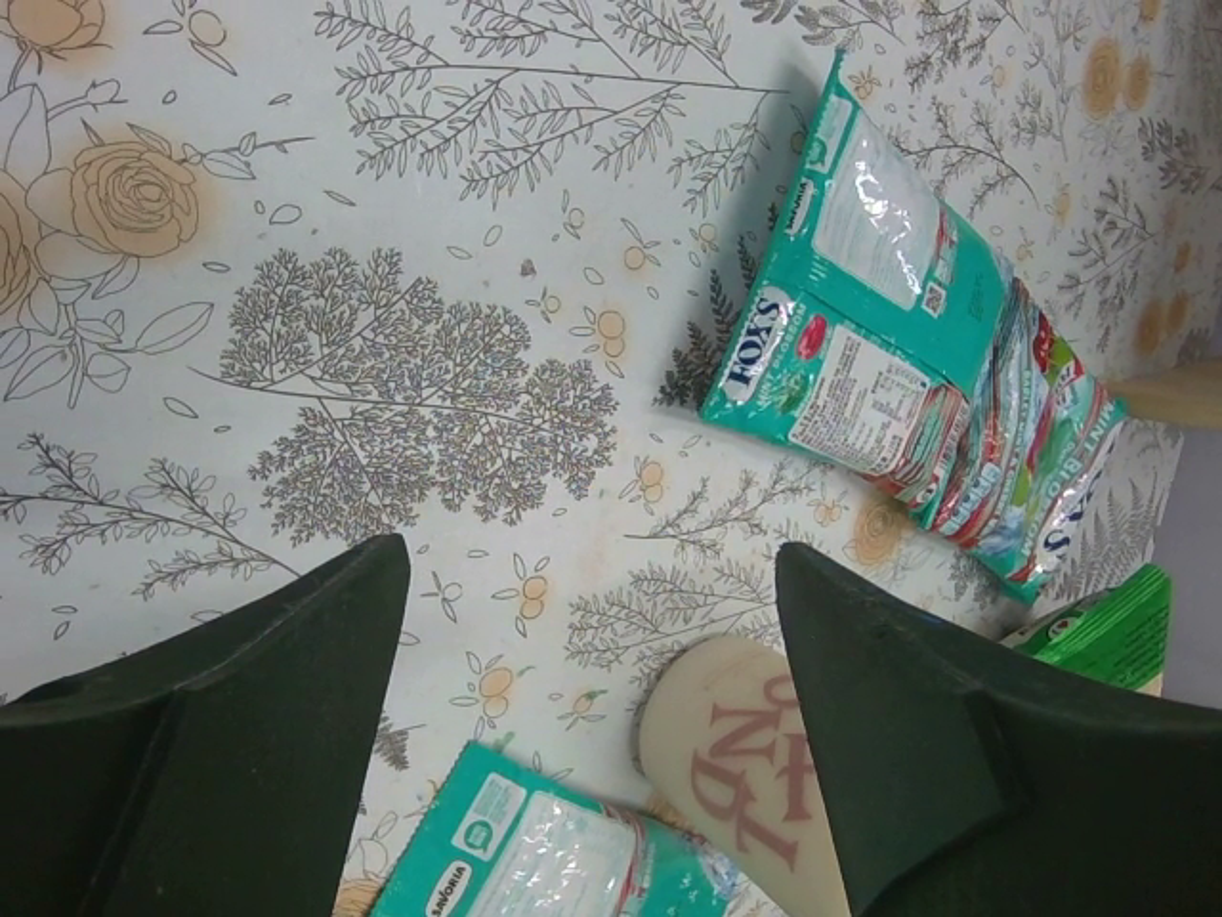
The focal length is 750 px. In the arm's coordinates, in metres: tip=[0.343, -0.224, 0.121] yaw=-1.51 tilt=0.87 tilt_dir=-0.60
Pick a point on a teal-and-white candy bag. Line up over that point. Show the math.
Teal-and-white candy bag: at (506, 845)
Spot straight below the gripper: (402, 463)
Gap right in the picture ≈ 0.026 m
Gap up in the picture ≈ -0.144 m
Picture right, in the arm's axes = (cos(yaw), sin(yaw)) = (cos(-1.51), sin(-1.51)) = (0.061, -0.998)
Picture up, in the arm's axes = (-sin(yaw), cos(yaw)) = (0.998, 0.061)
Move = gap right × picture right + gap up × picture up = 0.026 × (0.061, -0.998) + (-0.144) × (0.998, 0.061) = (-0.142, -0.035) m
New position = tip + move = (0.343, -0.224) + (-0.142, -0.035) = (0.201, -0.259) m
Length of the move = √((-0.142)² + (-0.035)²) = 0.146 m
Lined up before moving (within 0.02 m)? 0.146 ≥ 0.02, so no
